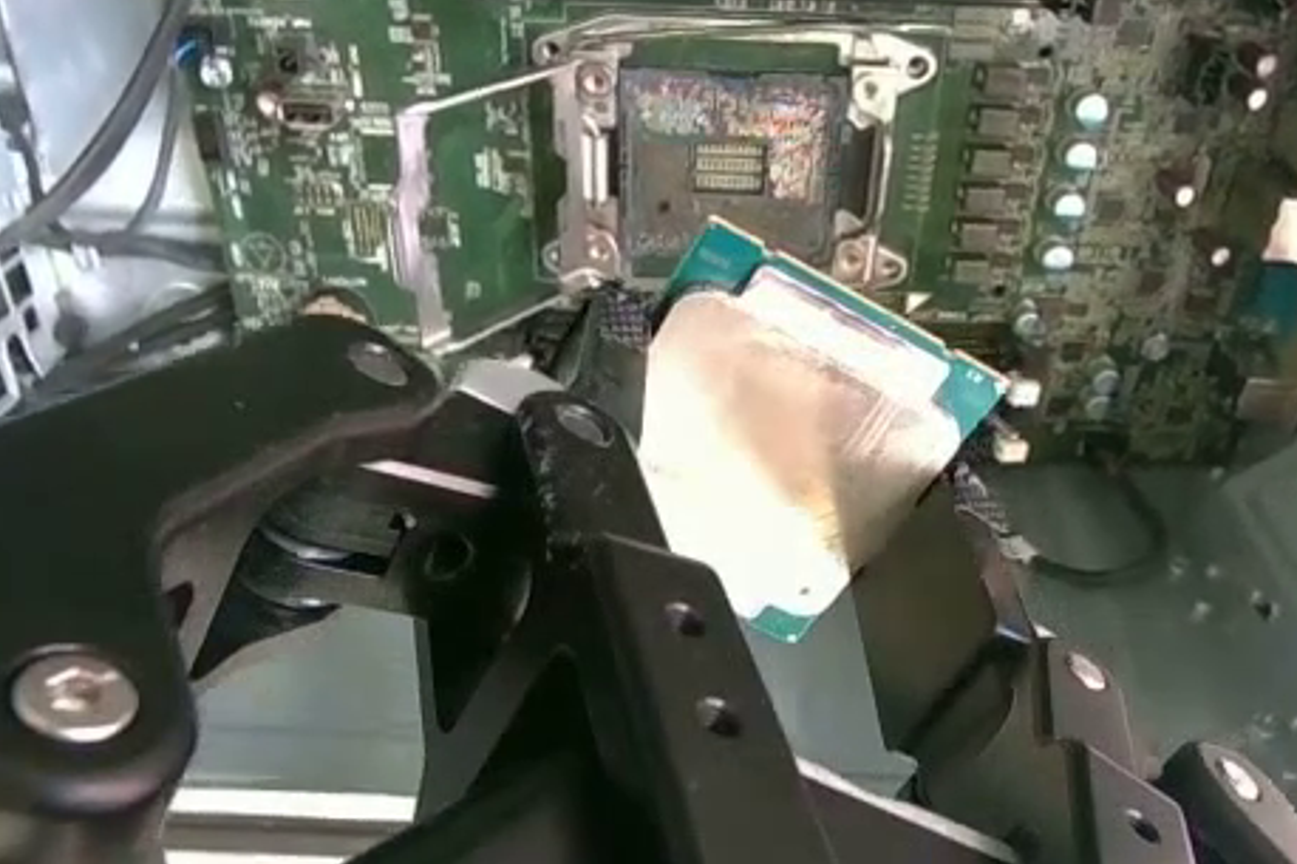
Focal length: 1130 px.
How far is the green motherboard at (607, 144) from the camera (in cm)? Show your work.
True size ≈ 28.3 cm
Endpoints: (199, 144), (1264, 144)
Size in the image = 1264 − 199 = 1065 px
Distance from the camera = focal length × true size ÷ size in the image = 1130 × 28.3 ÷ 1065 = 30.0 cm
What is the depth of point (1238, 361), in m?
0.319
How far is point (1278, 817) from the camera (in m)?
0.106
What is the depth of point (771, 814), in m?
0.072
